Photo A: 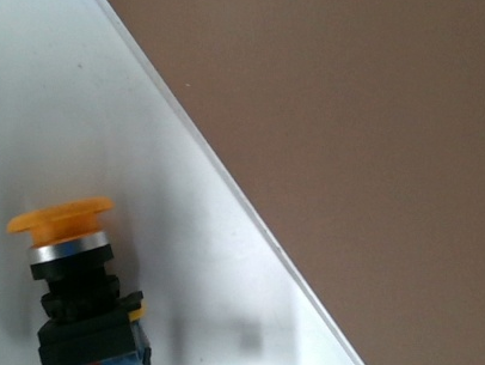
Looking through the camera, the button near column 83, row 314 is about 15.5 centimetres away.
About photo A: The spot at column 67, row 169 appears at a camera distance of 18.7 centimetres.
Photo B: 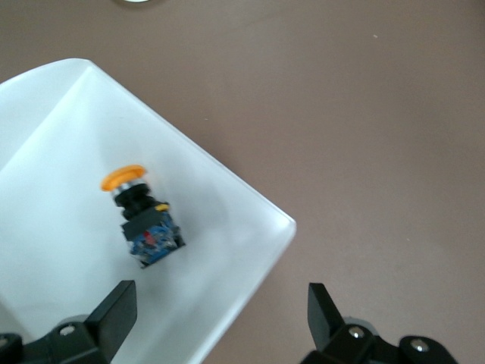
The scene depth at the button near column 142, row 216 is 23.6 centimetres.
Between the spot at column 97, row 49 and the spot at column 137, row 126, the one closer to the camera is the spot at column 137, row 126.
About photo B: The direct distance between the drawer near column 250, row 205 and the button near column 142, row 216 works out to 9.0 centimetres.
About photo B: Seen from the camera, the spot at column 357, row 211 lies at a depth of 43.8 centimetres.
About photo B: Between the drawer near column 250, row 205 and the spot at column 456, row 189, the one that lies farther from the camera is the spot at column 456, row 189.
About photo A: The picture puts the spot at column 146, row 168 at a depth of 19.1 centimetres.
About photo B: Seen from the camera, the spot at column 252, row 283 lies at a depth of 24.2 centimetres.
